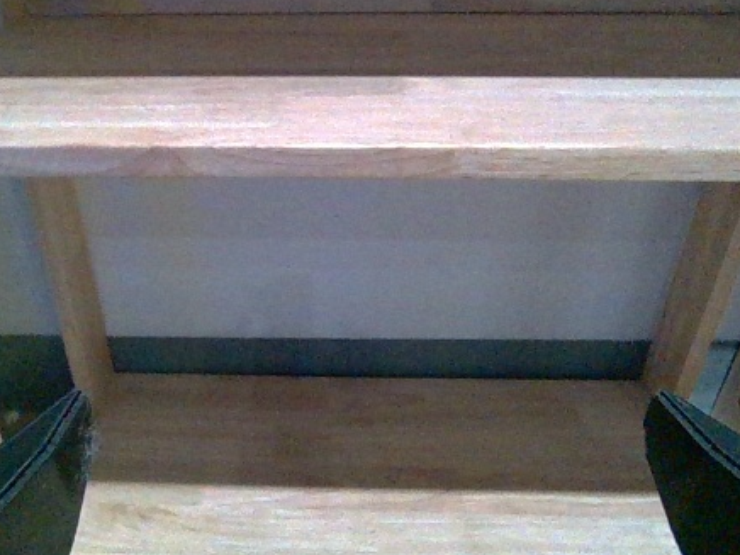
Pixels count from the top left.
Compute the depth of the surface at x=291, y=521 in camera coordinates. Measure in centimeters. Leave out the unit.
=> 61.5
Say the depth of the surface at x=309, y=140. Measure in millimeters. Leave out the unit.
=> 310
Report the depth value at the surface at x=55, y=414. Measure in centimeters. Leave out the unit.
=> 9.1
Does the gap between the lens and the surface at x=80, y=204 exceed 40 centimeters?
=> yes
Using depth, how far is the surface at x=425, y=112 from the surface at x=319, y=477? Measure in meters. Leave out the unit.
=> 0.424
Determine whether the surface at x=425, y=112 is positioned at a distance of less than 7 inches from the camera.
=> no
